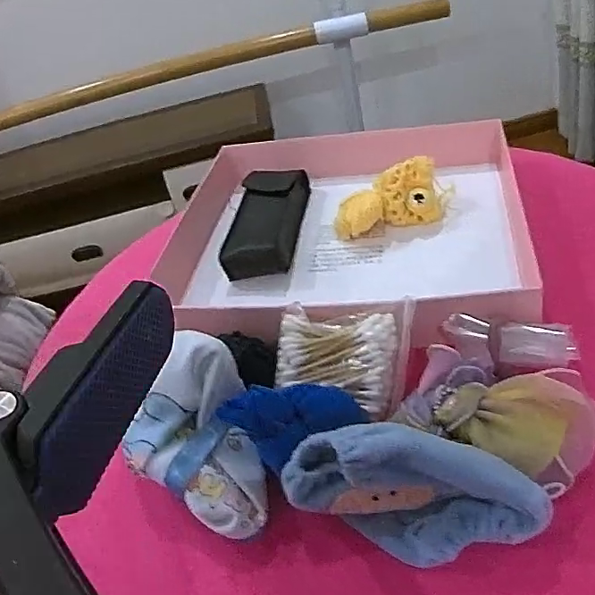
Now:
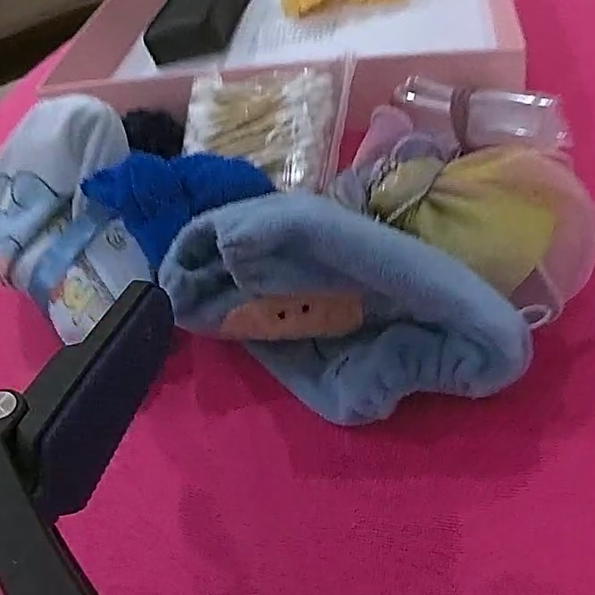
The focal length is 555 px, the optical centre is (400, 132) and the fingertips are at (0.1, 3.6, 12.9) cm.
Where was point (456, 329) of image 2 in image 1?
[499, 501]
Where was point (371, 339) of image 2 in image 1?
[439, 510]
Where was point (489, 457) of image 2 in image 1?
[526, 580]
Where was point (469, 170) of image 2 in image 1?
[504, 392]
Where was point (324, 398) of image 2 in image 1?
[406, 549]
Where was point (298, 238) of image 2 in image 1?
[397, 456]
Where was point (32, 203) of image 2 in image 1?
[165, 417]
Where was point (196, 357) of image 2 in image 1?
[302, 526]
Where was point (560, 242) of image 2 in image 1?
[571, 438]
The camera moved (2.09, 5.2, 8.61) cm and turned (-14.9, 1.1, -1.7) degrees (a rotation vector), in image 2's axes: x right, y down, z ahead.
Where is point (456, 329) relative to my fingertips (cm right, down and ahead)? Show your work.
Match in image 1: (499, 501)
Lens distortion: too large to triangulate
Estimated depth ≈ 16.9 cm
Right of the camera ≈ 1.8 cm
Down from the camera ≈ 6.3 cm
From the fingertips = (right, down, depth) - fingertips = (1.8, 6.3, 16.9) - (0.1, 3.6, 12.9) = (1.7, 2.7, 4.0) cm
Between the fingers? no
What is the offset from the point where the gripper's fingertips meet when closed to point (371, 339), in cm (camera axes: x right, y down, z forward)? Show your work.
Match in image 1: (439, 510)
Lens distortion: too large to triangulate
Estimated depth ≈ 18.7 cm
Right of the camera ≈ -1.0 cm
Down from the camera ≈ 7.4 cm
From the fingertips = (right, down, depth) - fingertips = (-1.0, 7.4, 18.7) - (0.1, 3.6, 12.9) = (-1.1, 3.8, 5.8) cm
Between the fingers? no
